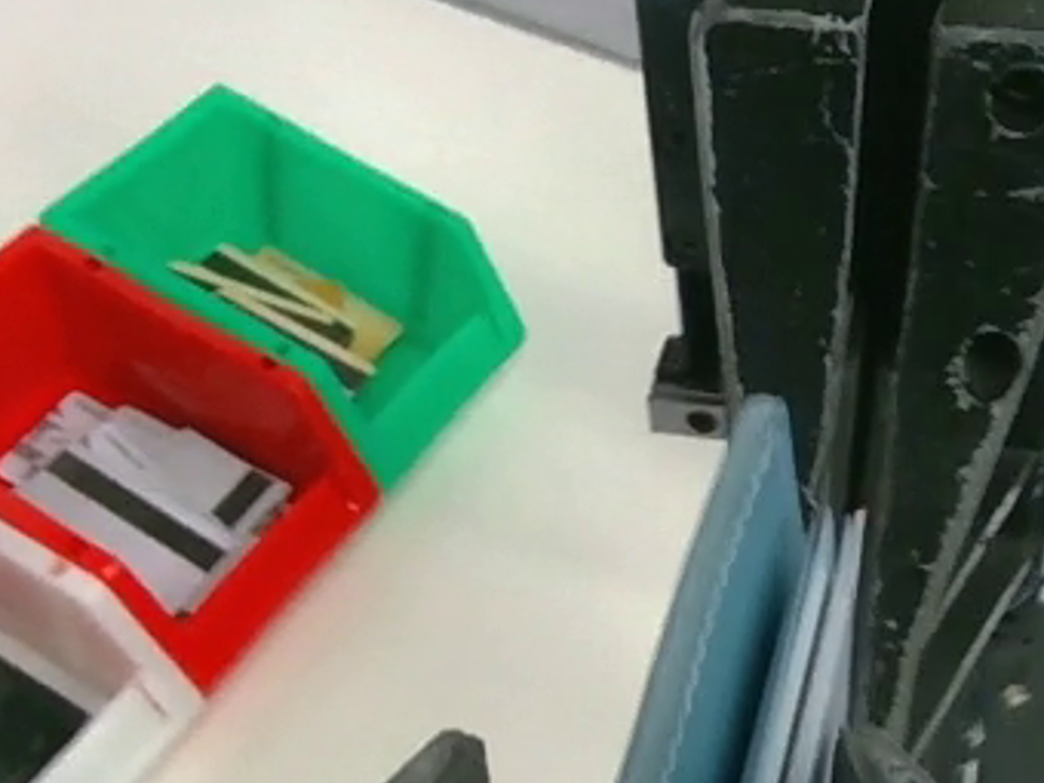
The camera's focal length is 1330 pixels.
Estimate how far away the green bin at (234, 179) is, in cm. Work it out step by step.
Physical size ~ 18.4 cm
Edge pixels: (144, 138), (474, 390)
Apparent size = sqrt((474 - 144)**2 + (390 - 138)**2) = 415 px
Depth = focal length * physical size / apparent size = 1330 * 18.4 / 415 = 59.0 cm
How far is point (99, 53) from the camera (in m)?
0.725
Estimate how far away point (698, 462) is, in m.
0.661
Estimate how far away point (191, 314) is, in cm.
54.4
